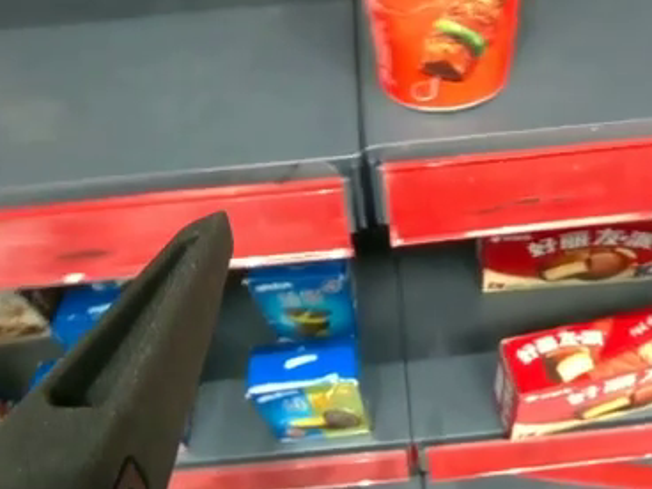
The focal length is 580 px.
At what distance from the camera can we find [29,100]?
13.48 inches

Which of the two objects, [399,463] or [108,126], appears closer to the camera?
[108,126]

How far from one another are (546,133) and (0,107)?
0.29 m

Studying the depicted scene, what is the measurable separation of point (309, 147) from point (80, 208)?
0.11 meters

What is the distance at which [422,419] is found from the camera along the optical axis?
0.59m

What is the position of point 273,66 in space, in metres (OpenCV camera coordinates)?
(-0.028, -0.098, 0.329)

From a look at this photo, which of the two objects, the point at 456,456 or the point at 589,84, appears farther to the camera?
the point at 456,456

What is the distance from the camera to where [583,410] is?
522 millimetres

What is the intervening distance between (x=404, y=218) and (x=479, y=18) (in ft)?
0.32

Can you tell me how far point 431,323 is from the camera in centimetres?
65.6

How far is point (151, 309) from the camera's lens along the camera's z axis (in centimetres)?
9.8

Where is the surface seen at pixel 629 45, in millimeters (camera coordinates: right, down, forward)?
(166, -110, 298)

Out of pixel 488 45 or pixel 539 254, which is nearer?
pixel 488 45

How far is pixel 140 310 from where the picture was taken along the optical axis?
0.10 meters

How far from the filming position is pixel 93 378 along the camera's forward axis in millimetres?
87

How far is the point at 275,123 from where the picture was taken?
0.30 meters

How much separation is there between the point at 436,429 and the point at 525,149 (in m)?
0.39
